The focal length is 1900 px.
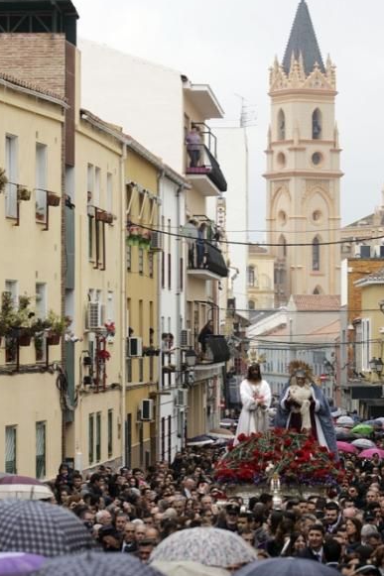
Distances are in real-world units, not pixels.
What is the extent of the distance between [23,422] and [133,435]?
13.6 meters

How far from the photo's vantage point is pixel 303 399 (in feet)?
85.5

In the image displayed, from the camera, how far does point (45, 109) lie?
33.7 metres

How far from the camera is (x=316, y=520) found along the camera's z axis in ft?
56.6

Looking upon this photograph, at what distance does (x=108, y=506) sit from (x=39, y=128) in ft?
41.0

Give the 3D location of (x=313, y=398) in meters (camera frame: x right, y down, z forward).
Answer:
(1.67, 1.52, 26.11)

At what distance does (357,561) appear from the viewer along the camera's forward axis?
14.1 m

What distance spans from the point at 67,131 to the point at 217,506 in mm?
16222

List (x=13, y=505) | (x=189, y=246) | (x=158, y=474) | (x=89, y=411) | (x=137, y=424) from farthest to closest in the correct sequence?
(x=189, y=246), (x=137, y=424), (x=89, y=411), (x=158, y=474), (x=13, y=505)

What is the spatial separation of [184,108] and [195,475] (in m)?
29.3

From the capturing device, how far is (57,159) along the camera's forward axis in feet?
115

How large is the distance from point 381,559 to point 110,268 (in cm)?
2725

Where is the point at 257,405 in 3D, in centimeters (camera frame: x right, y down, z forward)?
(91, 165, 2641)

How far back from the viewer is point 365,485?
2629cm

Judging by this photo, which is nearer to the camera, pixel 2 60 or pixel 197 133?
pixel 2 60

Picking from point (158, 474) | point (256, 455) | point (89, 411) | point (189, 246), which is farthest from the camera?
point (189, 246)

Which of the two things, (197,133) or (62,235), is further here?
(197,133)

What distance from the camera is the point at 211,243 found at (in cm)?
6093

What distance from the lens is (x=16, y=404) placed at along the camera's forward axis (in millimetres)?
32006

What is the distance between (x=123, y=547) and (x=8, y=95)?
1549 centimetres

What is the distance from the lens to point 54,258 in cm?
3500

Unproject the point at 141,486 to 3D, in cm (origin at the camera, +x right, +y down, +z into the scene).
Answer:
(-73, 288, 2748)
